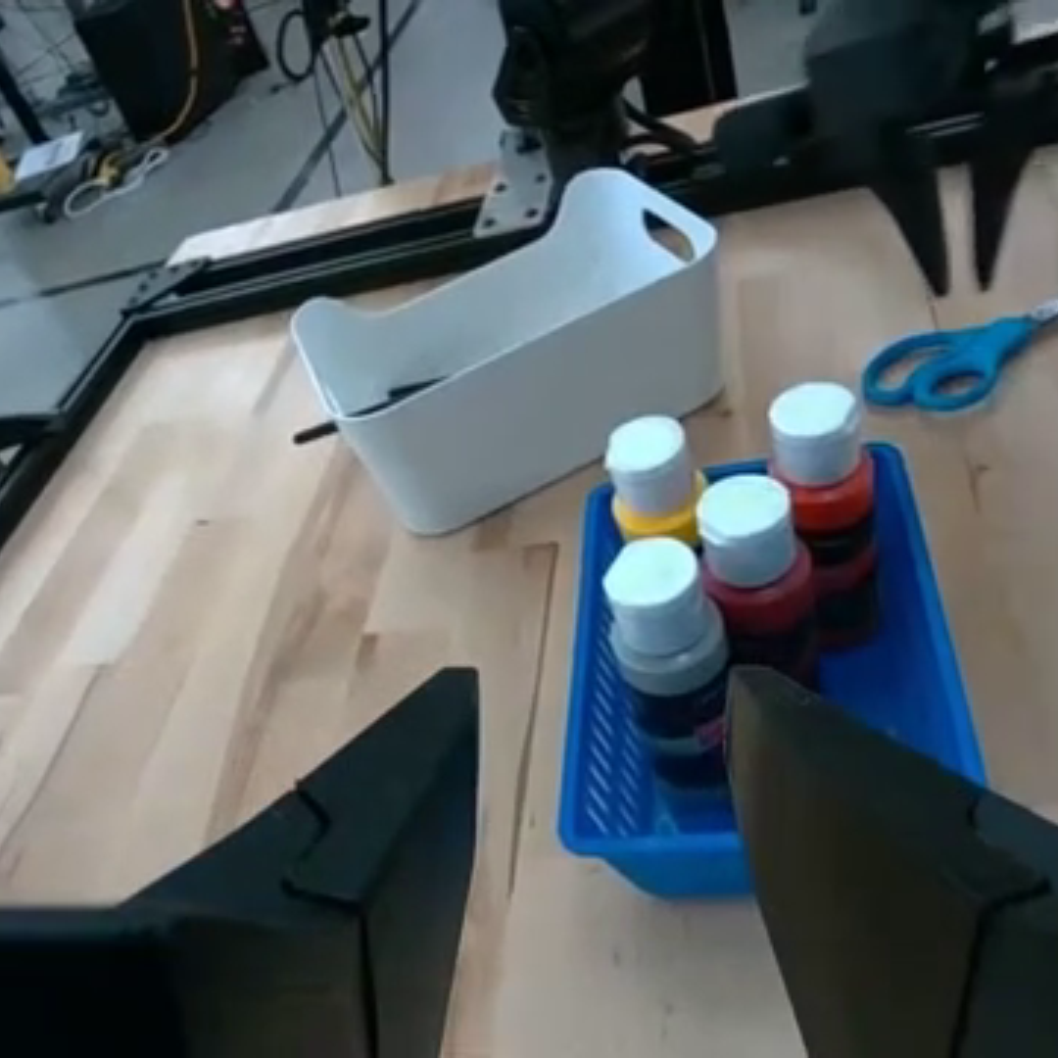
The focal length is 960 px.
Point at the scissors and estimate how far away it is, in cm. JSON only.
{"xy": [962, 357], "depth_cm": 43.5}
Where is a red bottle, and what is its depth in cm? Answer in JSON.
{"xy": [818, 465], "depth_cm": 29.5}
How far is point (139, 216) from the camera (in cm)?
382.4
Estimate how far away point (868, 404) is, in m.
0.442
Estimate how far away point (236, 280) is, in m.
0.735
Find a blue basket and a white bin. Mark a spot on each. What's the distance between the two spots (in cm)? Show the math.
Blue basket: at (668, 847), depth ≈ 25.4 cm
White bin: at (562, 339), depth ≈ 41.5 cm
Difference in the image plane ≈ 17.0 cm
Depth difference = 41.5 - 25.4 = 16.1 cm
Straight-line distance = √(difference in the image plane² + depth difference²) = √(17.0² + 16.1²) = 23.4 cm
